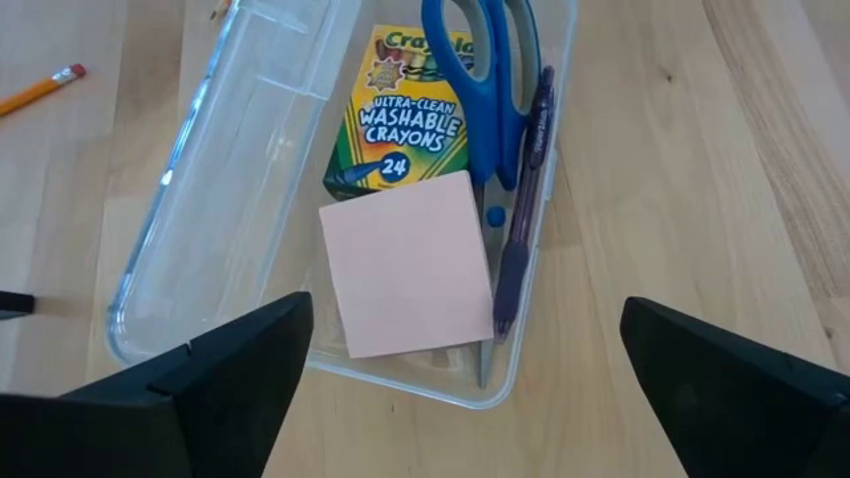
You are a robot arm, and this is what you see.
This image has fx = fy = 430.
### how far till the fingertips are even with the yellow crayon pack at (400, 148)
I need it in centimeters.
11 centimeters.

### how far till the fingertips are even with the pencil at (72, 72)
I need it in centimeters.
23 centimeters.

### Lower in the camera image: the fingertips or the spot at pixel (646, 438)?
The spot at pixel (646, 438).

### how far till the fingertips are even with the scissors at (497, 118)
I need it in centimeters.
11 centimeters.

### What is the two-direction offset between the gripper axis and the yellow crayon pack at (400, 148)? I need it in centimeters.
Left by 2 centimeters, up by 3 centimeters.

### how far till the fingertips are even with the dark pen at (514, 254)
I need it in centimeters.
8 centimeters.

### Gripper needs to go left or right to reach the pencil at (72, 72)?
Left.

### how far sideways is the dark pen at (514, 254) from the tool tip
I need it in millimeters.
Right by 28 millimeters.

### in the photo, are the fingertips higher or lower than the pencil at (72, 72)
Lower.

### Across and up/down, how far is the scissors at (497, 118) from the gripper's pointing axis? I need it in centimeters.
Right by 2 centimeters, up by 4 centimeters.

